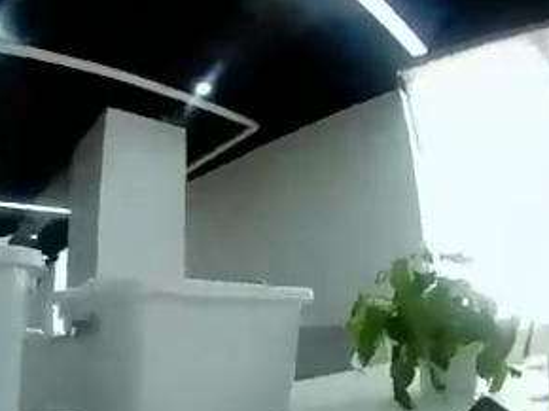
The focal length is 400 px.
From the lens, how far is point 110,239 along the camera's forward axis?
2637 mm

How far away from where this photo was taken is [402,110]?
113.74 inches

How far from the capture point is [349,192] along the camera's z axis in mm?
3076

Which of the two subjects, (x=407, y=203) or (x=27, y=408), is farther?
(x=407, y=203)

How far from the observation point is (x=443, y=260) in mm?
820

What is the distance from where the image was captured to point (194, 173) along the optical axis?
15.197 ft

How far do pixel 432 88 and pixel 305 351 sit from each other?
2.27m

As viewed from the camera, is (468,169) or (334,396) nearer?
(334,396)

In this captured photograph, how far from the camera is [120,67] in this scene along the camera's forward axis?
2818mm

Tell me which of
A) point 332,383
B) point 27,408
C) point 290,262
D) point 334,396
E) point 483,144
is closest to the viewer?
point 27,408

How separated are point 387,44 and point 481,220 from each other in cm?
149.3

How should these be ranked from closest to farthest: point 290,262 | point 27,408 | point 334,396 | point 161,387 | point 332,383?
point 161,387 < point 27,408 < point 334,396 < point 332,383 < point 290,262

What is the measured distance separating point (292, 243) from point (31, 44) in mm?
2635

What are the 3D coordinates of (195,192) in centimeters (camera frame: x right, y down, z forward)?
(-90.1, -16.7, 460.0)

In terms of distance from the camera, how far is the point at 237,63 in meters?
3.03

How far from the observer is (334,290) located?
2957mm

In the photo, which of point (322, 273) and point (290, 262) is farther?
point (290, 262)

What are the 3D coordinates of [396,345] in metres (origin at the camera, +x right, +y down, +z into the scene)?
(0.278, 0.294, 0.817)

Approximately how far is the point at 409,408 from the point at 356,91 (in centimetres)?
289.2

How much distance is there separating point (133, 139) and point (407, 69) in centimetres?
220.3

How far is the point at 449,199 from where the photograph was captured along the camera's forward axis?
99.73 inches

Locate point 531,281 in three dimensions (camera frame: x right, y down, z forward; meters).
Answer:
(1.554, 0.338, 2.019)

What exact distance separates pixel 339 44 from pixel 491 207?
5.212 ft
